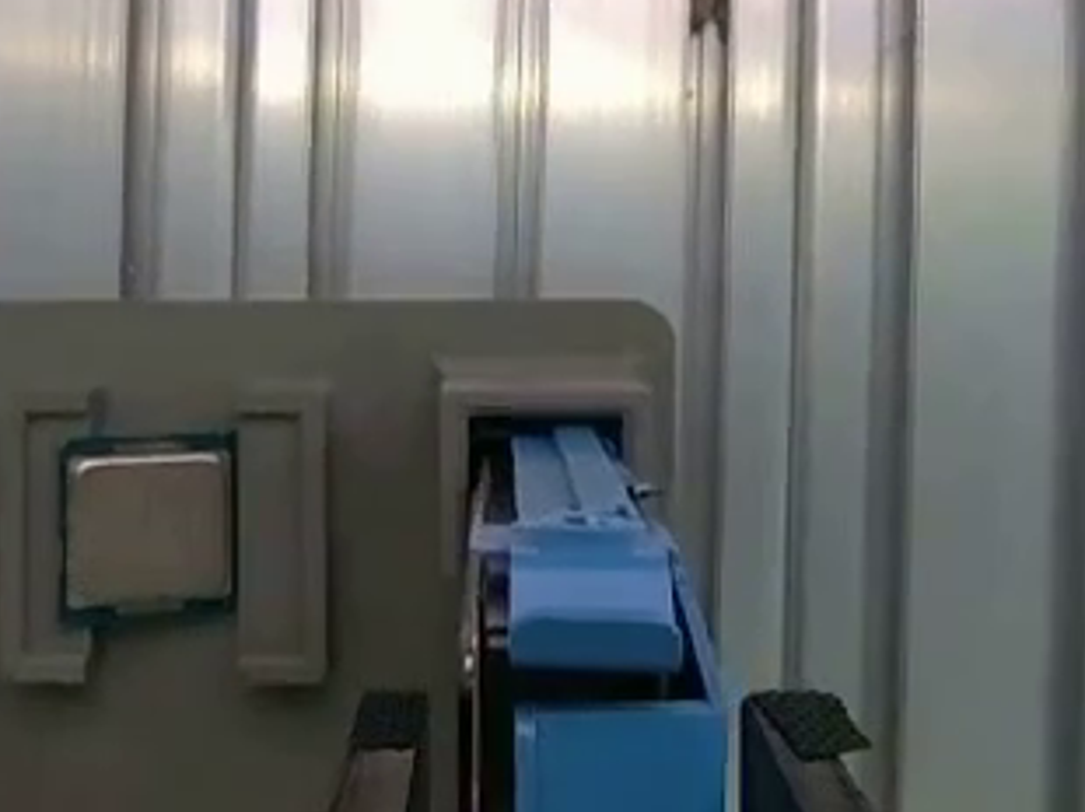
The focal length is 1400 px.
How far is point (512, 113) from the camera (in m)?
0.300
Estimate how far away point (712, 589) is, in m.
0.295
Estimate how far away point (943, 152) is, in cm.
29.8
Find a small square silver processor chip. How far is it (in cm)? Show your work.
Location: (145, 530)
Endpoints: (64, 528), (232, 528)
Size in the image = 232 − 64 = 168 px
Real size ≈ 3.3 cm
Depth = focal length × real size ÷ size in the image = 1400 × 3.3 ÷ 168 = 27.5 cm
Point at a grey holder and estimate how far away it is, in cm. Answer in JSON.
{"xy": [341, 362], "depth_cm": 28.5}
